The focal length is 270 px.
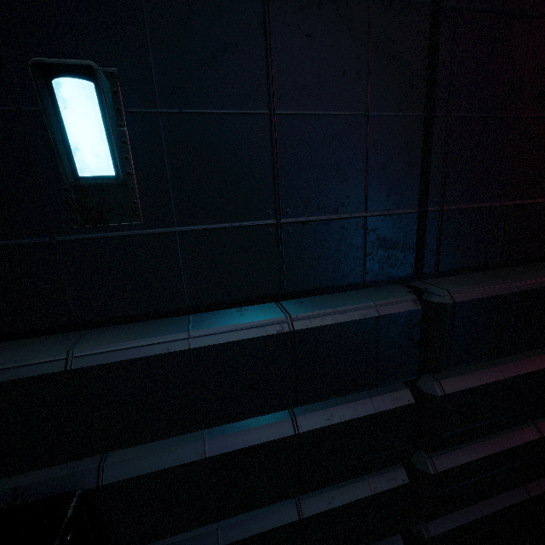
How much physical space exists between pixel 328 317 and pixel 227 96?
1736mm

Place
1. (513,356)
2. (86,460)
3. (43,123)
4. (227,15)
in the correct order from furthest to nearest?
1. (513,356)
2. (86,460)
3. (227,15)
4. (43,123)

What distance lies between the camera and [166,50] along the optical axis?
66.1 inches

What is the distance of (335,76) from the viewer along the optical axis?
1.95 metres

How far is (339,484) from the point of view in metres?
2.73

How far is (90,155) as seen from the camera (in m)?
1.61

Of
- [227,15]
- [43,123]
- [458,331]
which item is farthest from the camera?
[458,331]

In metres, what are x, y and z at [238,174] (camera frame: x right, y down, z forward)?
(-0.24, -0.69, 1.94)

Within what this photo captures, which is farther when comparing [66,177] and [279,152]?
[279,152]

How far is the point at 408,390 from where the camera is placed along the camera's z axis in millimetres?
2611

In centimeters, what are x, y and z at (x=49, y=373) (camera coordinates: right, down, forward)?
(-140, 64, 171)

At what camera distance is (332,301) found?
93.3 inches

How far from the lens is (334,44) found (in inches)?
75.1

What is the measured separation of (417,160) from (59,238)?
272cm

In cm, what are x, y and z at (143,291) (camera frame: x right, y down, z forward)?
(-92, 14, 195)

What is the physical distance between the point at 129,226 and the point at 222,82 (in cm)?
114

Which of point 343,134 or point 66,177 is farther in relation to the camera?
point 343,134

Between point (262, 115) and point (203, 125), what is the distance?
1.37 ft

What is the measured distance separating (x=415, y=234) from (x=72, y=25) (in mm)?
2768

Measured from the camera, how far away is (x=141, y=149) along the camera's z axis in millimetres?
1759

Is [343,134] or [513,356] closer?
[343,134]

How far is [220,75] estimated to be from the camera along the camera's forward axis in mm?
1778

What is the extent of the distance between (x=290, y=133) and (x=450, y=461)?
3653 millimetres
